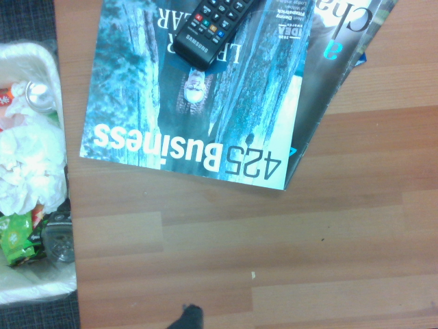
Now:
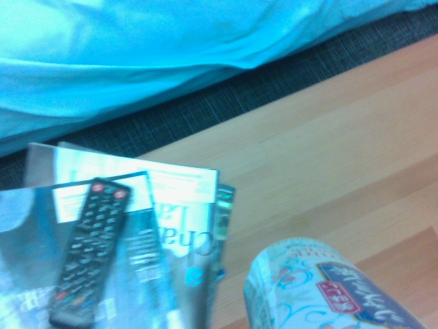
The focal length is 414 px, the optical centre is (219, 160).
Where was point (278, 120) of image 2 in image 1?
out of view
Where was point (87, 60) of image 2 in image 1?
out of view
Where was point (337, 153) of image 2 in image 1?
out of view
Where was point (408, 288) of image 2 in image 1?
out of view
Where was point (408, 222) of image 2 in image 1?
out of view
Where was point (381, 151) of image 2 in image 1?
out of view
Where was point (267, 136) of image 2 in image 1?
out of view
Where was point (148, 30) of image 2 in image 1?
out of view
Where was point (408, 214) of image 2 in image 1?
out of view
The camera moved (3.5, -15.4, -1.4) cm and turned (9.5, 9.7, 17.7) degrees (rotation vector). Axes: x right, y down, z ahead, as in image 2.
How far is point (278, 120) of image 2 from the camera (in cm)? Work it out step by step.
Match in image 1: out of view, so can't triangulate
Depth by eye ≈ 49.0 cm
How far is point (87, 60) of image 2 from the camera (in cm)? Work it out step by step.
Match in image 1: out of view, so can't triangulate
Depth by eye ≈ 58.1 cm
